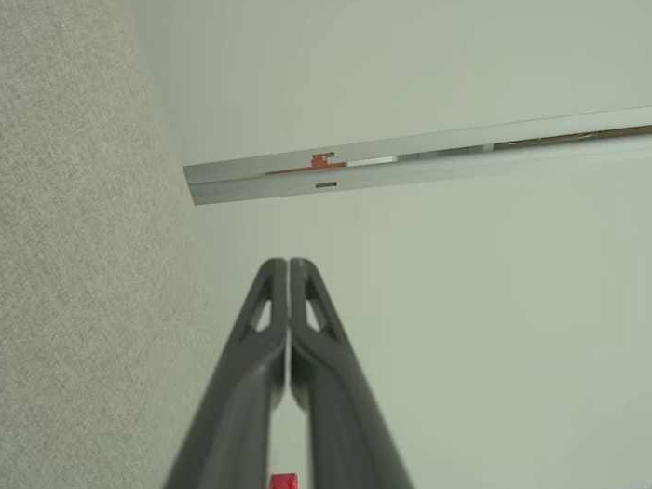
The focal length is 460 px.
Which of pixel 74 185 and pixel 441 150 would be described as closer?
pixel 74 185

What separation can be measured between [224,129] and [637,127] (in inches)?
24.52

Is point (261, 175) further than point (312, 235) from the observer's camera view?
No

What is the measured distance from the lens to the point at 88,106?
0.254m

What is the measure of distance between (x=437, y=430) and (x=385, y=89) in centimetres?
81.4

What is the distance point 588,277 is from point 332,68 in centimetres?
59.3

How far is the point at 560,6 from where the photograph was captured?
2.071 feet

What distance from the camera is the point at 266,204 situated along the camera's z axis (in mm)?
780

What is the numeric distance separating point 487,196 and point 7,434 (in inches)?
29.09

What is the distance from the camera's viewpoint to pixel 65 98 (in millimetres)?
232

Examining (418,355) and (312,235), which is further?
(418,355)

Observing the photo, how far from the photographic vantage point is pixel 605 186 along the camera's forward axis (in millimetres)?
772

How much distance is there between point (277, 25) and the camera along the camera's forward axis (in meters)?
0.629

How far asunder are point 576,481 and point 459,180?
3.092 feet

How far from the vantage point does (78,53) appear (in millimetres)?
249

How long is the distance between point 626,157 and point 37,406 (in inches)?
33.00

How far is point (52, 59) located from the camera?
0.224 meters

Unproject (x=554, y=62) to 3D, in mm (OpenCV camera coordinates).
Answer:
(317, -254, 669)

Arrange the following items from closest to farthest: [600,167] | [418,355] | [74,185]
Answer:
[74,185], [600,167], [418,355]

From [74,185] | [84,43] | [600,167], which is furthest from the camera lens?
[600,167]

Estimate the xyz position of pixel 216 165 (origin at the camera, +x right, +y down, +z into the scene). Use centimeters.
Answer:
(-18.1, -13.2, 74.1)

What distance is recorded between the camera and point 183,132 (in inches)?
27.86

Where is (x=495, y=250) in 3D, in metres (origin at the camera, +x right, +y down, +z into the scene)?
(0.293, 0.009, 0.832)
